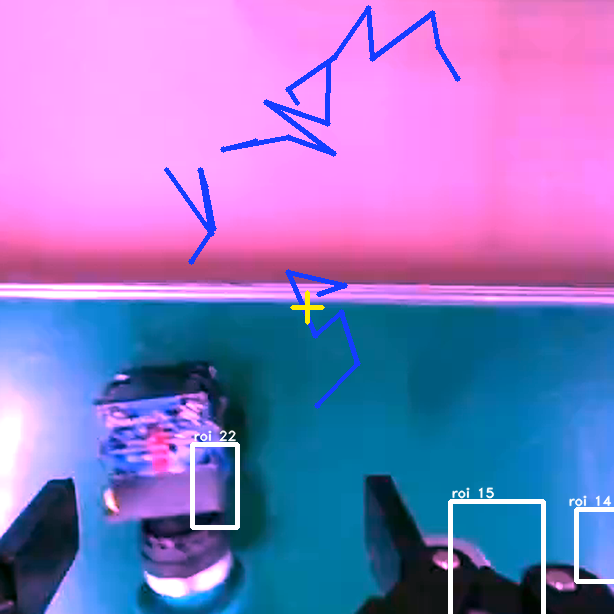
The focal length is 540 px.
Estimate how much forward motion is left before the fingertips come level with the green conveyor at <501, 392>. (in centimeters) 3.4 cm
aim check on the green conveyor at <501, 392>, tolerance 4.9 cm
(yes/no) no
